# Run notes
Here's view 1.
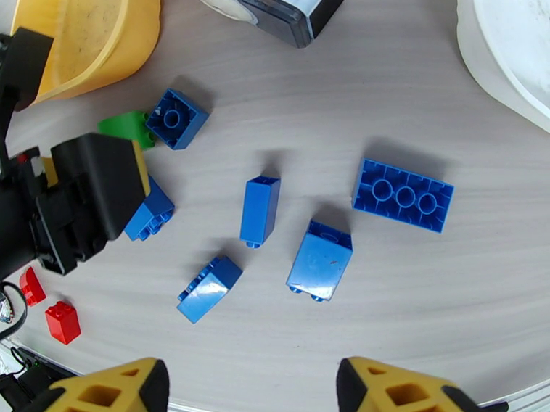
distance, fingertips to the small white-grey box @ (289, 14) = 16.4 cm
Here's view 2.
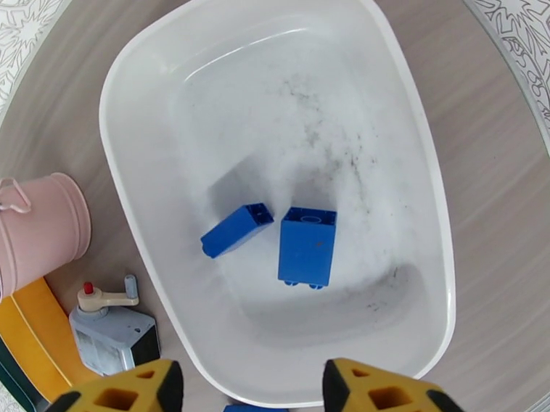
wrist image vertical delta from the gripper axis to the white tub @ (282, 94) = Up: 7.5 cm
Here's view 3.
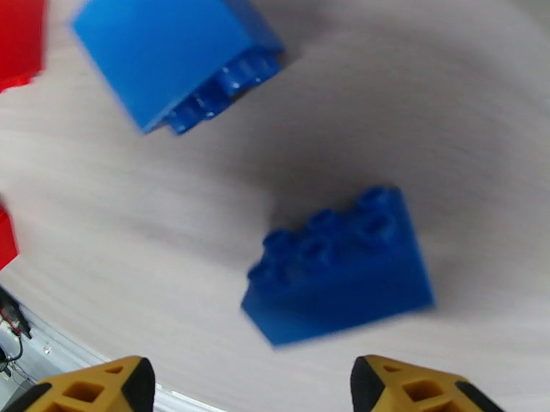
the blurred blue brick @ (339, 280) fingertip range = 4.8 cm
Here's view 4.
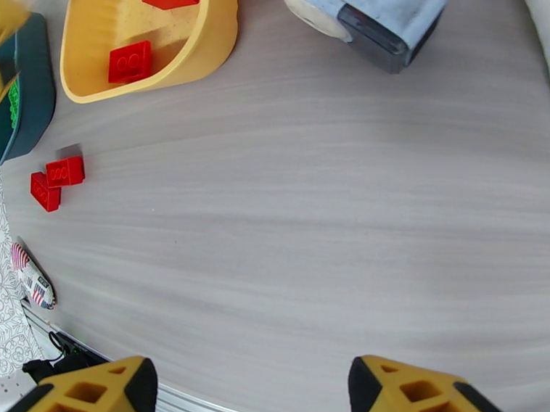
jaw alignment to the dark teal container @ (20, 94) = Left: 28.0 cm / up: 10.9 cm
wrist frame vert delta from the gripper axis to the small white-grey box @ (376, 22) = Up: 12.0 cm
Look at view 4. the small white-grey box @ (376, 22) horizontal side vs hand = Right
